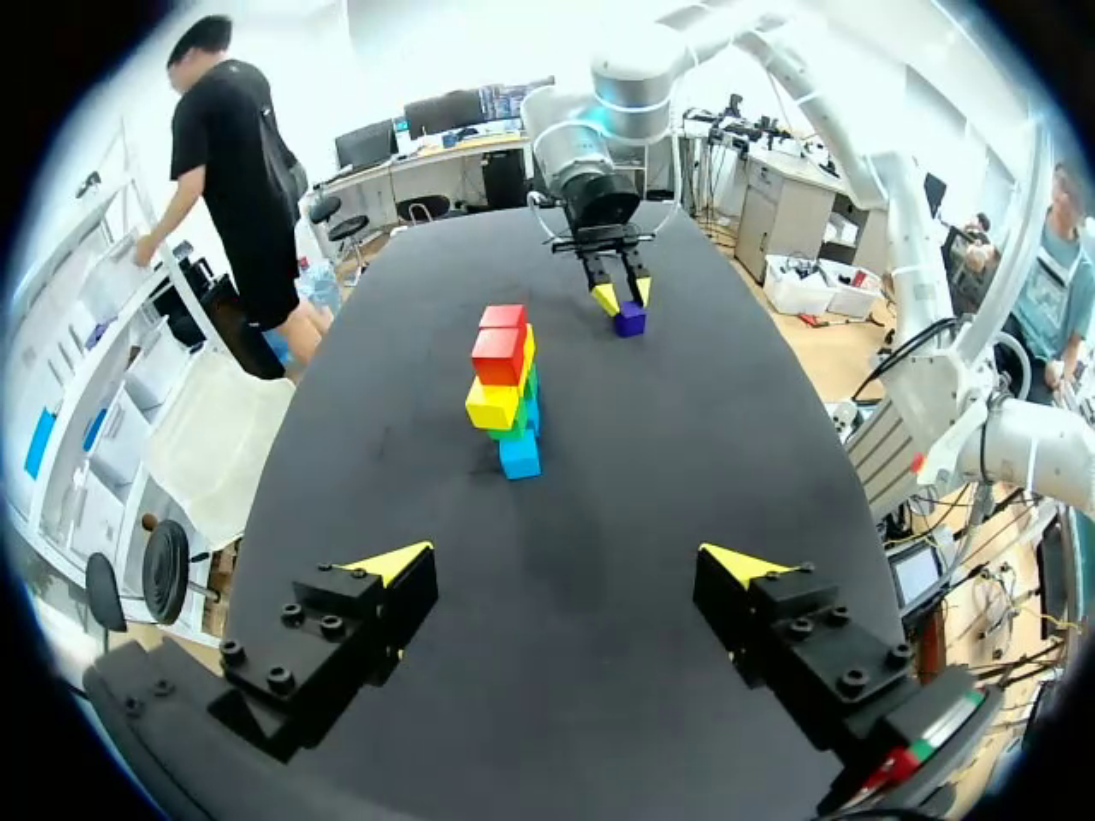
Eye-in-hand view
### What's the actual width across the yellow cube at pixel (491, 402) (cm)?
3.8 centimeters.

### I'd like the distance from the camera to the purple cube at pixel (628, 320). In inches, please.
15.9 inches.

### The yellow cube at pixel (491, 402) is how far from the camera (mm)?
256 millimeters.

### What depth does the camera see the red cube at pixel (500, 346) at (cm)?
24.9 centimeters.

